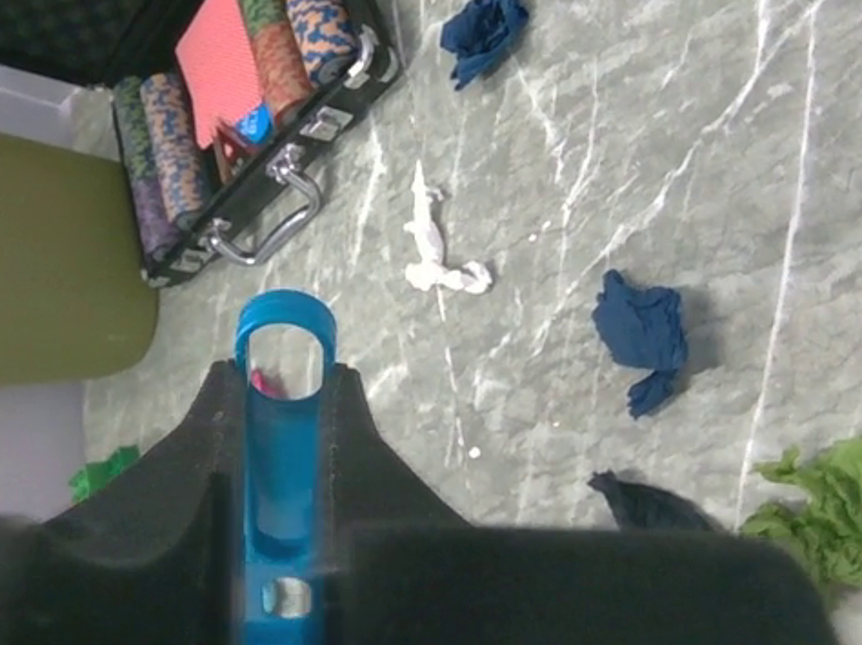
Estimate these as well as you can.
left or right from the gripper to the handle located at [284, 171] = left
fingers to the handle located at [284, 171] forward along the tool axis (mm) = 318
